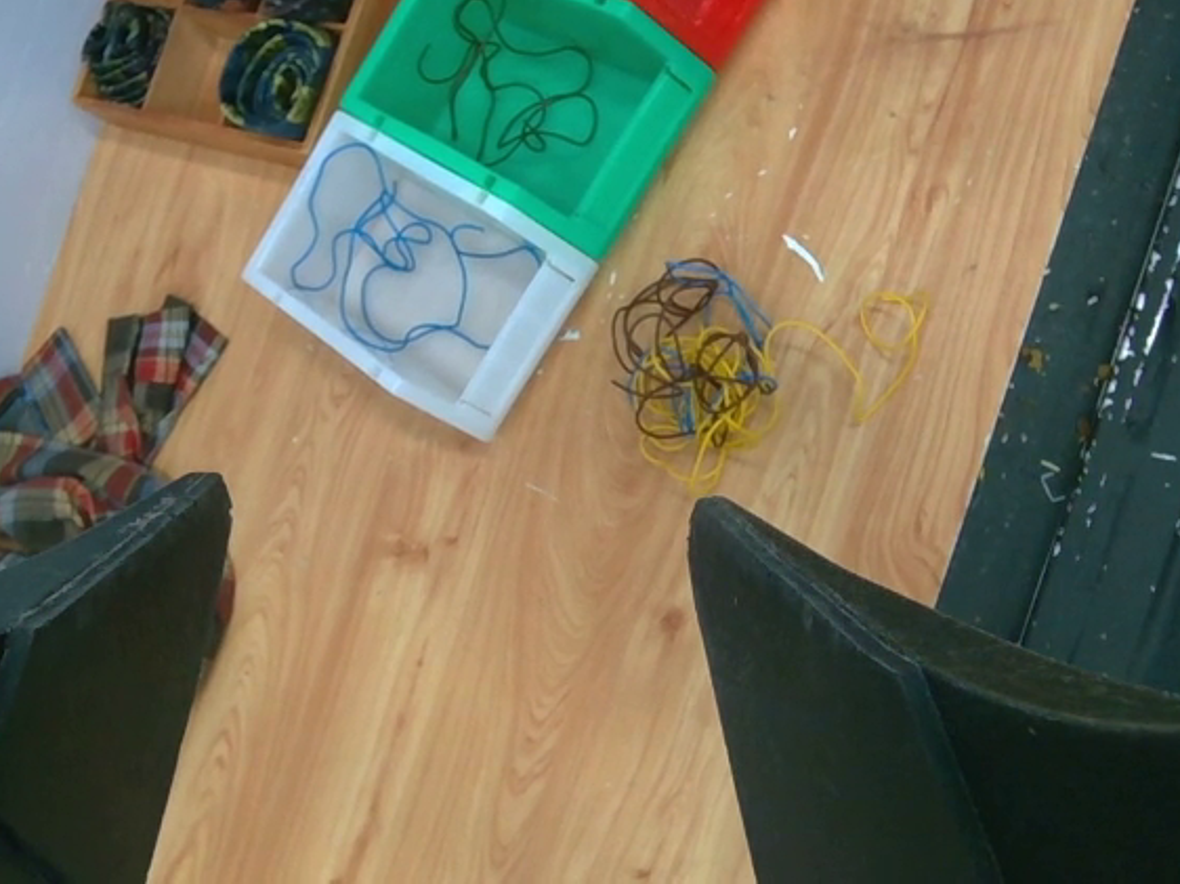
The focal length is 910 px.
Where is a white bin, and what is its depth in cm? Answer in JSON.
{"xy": [385, 232], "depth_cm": 60.2}
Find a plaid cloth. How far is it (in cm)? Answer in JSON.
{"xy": [32, 454], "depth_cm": 70.3}
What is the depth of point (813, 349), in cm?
47.6
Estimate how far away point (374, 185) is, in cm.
57.8
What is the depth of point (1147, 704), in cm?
6.9
